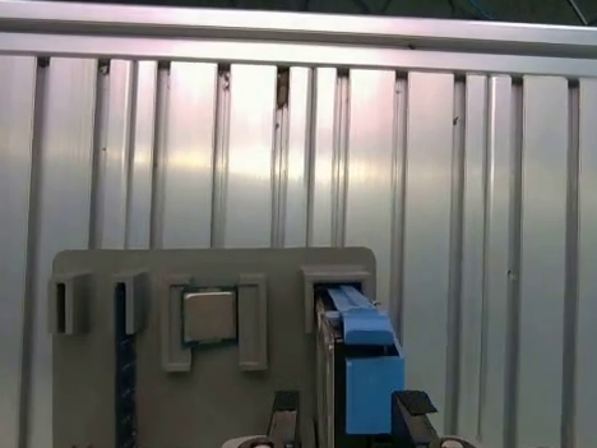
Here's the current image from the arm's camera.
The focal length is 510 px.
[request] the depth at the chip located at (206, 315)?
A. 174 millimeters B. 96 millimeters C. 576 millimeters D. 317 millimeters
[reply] D. 317 millimeters
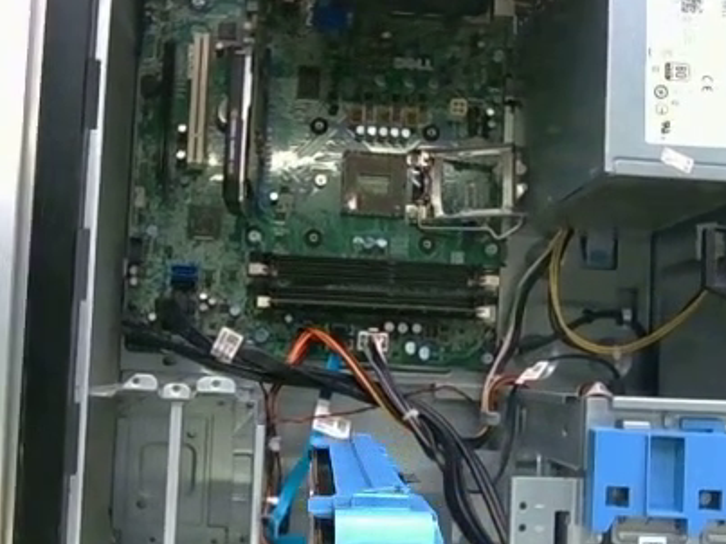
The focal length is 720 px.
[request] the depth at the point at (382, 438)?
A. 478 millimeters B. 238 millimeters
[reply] A. 478 millimeters
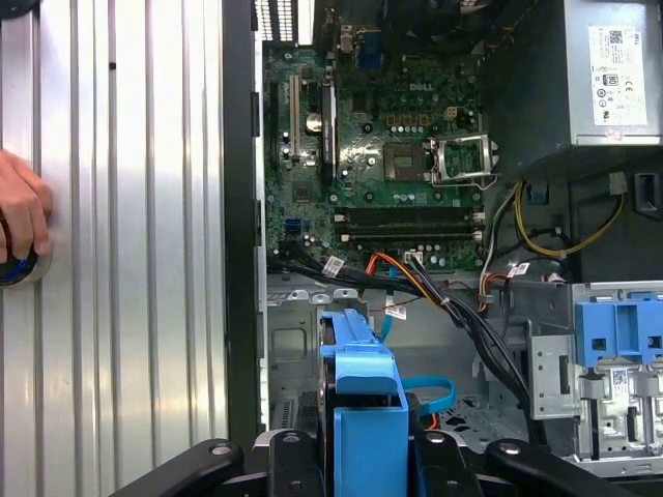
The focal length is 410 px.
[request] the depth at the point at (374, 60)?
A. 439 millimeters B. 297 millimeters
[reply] A. 439 millimeters
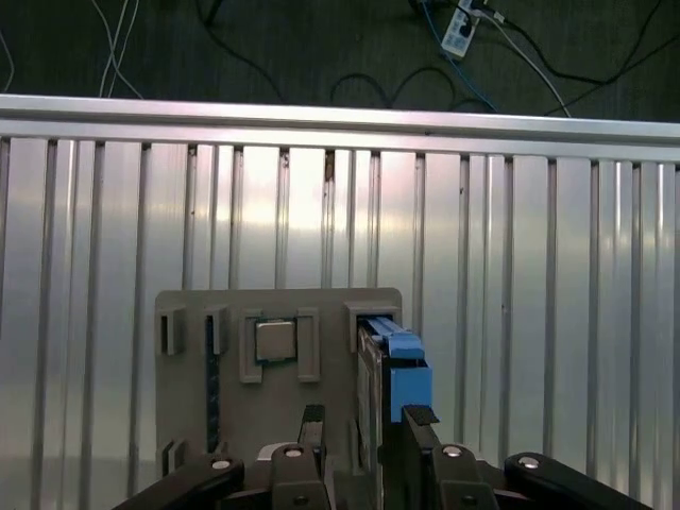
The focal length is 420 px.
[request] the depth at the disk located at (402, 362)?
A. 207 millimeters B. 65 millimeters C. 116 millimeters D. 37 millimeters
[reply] A. 207 millimeters
